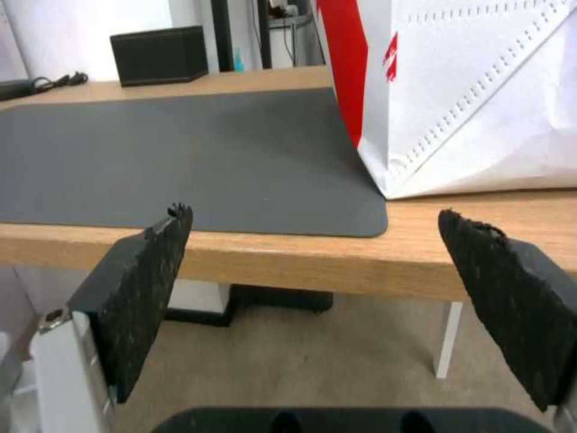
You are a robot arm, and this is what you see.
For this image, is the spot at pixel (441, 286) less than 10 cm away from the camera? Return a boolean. false
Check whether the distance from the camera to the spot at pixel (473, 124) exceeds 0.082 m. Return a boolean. true
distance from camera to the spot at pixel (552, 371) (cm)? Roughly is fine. Around 7 cm.
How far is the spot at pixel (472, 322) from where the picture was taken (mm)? 1142 mm or so.
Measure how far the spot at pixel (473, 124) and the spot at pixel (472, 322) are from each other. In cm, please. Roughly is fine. It comes to 116 cm.
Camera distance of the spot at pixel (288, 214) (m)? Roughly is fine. Somewhere near 0.23 m.
